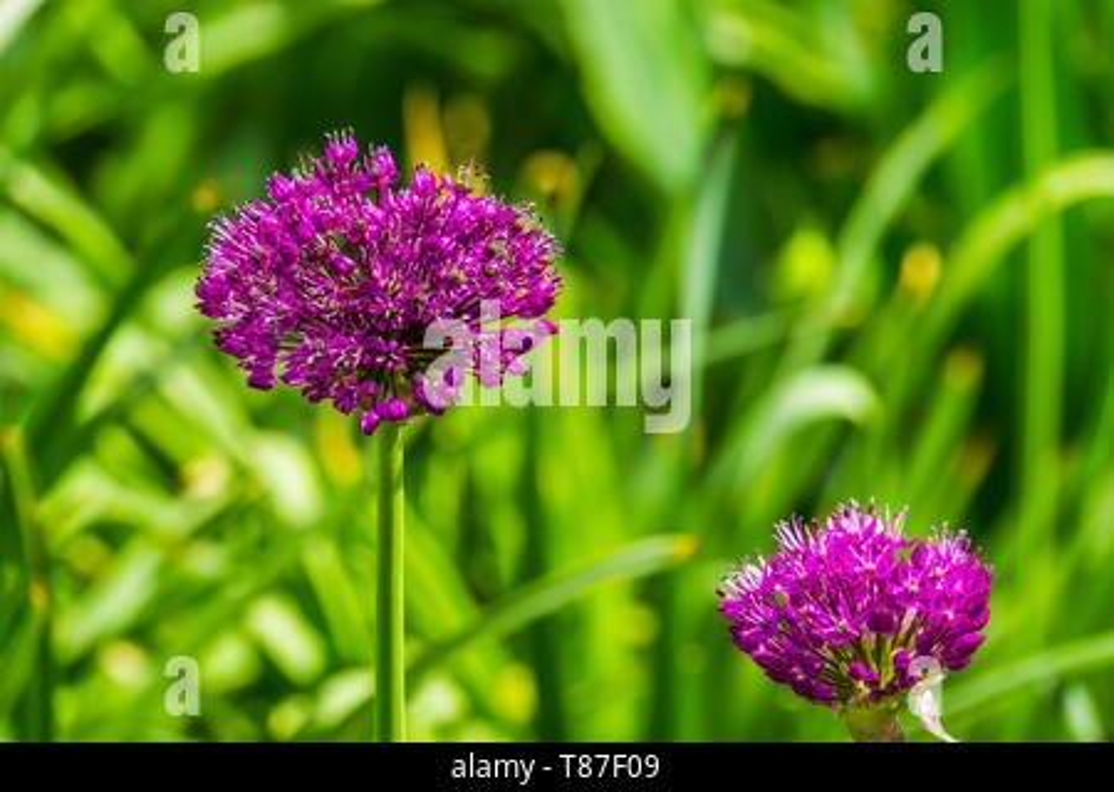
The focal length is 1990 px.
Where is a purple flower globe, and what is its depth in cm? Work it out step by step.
Pixel: (377, 285)
Endpoints: (199, 280), (558, 288)
Size in the image = √((558 − 199)² + (288 − 280)²) = 359 px
Actual size ≈ 7.9 cm
Distance from the camera = focal length × actual size / size in the image = 1990 × 7.9 / 359 = 43.8 cm
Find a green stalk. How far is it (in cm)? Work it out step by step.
Pixel: (389, 590)
Endpoints: (389, 421), (389, 741)
Size in the image = 741 − 421 = 320 px
Actual size ≈ 7.1 cm
Distance from the camera = focal length × actual size / size in the image = 1990 × 7.1 / 320 = 44.2 cm
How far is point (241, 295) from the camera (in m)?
0.43
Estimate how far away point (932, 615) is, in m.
0.42
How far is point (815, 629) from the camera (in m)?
0.43
